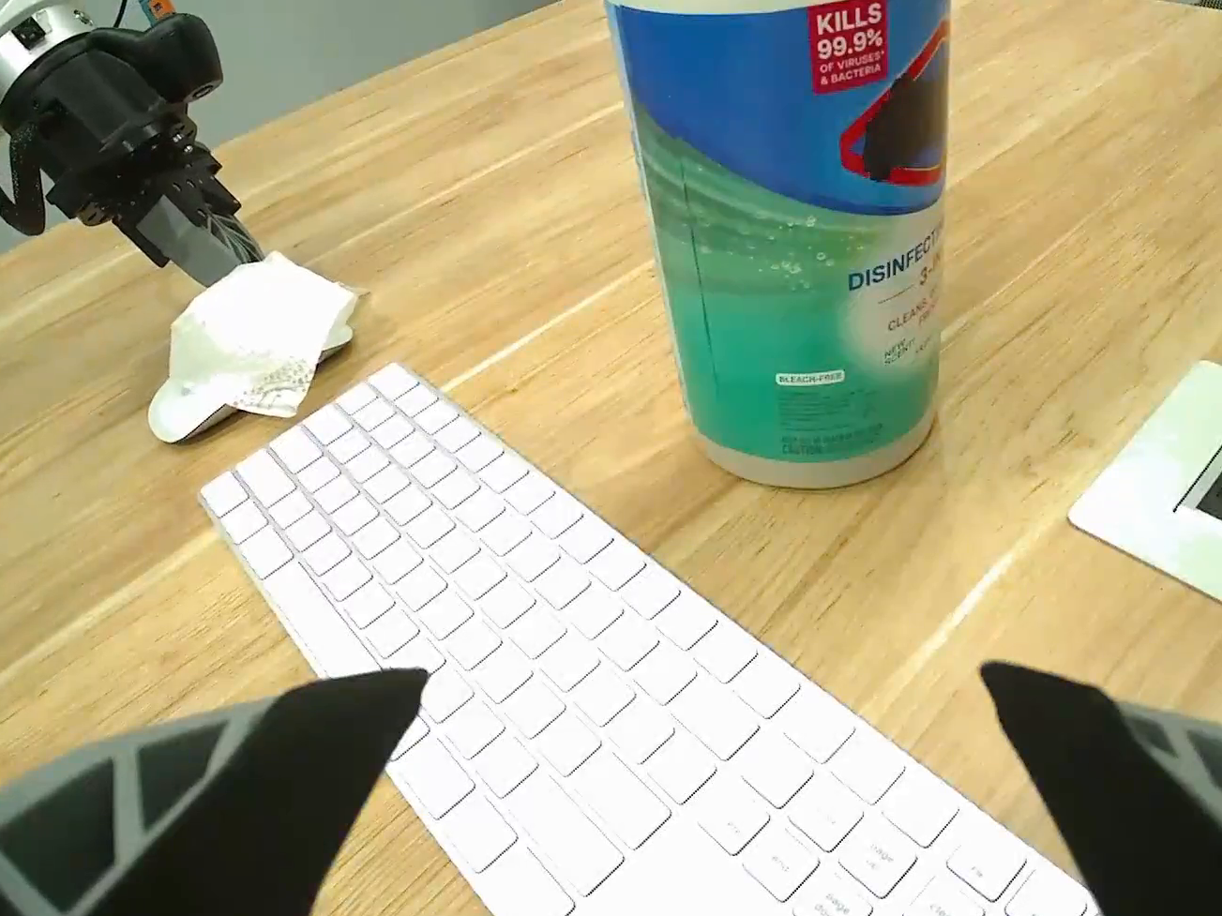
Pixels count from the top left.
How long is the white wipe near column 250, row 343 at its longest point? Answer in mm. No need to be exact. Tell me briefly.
close to 112 millimeters
